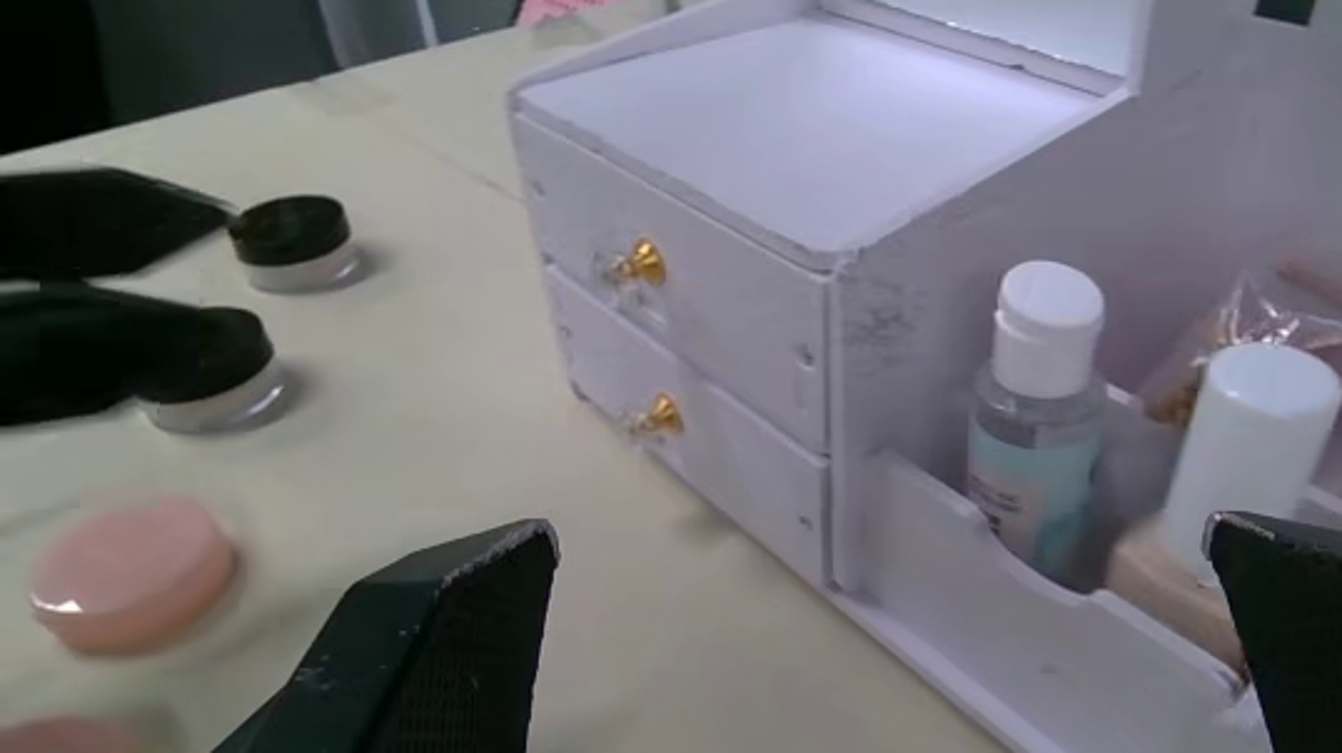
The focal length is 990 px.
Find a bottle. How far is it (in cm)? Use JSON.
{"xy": [1038, 387], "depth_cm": 22.1}
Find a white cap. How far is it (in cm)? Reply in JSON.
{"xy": [1051, 305], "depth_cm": 21.7}
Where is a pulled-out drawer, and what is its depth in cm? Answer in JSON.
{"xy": [724, 450], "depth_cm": 30.5}
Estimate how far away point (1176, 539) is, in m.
0.211
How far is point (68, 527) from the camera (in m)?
0.339
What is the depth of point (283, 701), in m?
0.064
